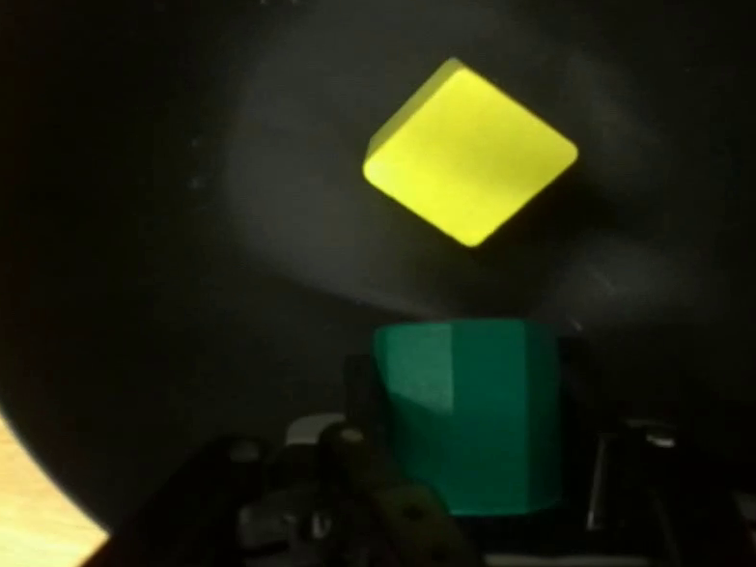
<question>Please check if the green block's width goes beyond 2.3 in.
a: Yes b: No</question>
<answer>b</answer>
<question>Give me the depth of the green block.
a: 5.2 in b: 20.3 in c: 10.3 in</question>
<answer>a</answer>
